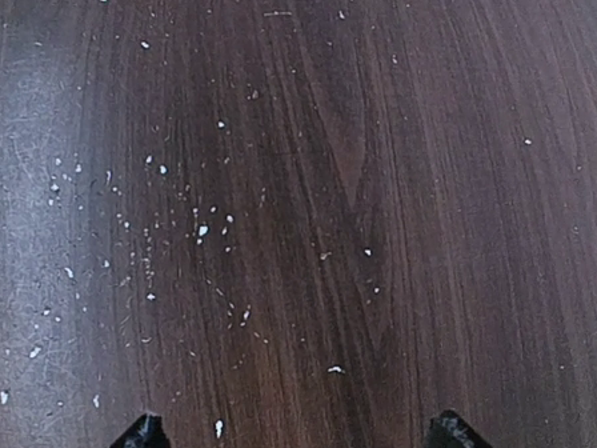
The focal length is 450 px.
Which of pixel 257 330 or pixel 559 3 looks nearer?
pixel 257 330

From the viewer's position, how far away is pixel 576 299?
10.78 inches

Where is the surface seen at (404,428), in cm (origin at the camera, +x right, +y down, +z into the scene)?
(5.9, 11.5, 23.3)

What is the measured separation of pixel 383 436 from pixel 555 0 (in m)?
0.394

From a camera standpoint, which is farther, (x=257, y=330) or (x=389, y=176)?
(x=389, y=176)

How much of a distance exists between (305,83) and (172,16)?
9.6cm

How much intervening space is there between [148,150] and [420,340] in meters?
0.186

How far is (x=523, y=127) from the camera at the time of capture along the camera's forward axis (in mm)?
294

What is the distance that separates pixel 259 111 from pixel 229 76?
0.094 feet

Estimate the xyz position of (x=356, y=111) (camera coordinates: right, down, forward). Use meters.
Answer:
(0.035, -0.068, 0.268)

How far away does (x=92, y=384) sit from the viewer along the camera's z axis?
0.206 metres

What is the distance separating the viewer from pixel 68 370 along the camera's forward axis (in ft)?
0.672

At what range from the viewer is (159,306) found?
222mm

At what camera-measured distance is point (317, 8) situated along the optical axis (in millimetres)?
280

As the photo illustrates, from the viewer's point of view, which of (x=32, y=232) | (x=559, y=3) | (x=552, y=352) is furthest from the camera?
(x=559, y=3)

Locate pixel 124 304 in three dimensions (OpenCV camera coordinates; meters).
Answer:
(-0.089, 0.042, 0.219)

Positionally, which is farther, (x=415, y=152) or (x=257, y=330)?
(x=415, y=152)

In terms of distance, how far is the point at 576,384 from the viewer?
0.855 feet

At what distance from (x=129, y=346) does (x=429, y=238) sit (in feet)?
0.583

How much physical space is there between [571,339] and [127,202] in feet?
0.969

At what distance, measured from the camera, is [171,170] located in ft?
0.782

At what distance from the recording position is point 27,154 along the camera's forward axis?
223mm

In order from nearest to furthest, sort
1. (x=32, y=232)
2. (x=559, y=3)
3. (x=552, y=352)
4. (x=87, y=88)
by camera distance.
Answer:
(x=32, y=232)
(x=87, y=88)
(x=552, y=352)
(x=559, y=3)
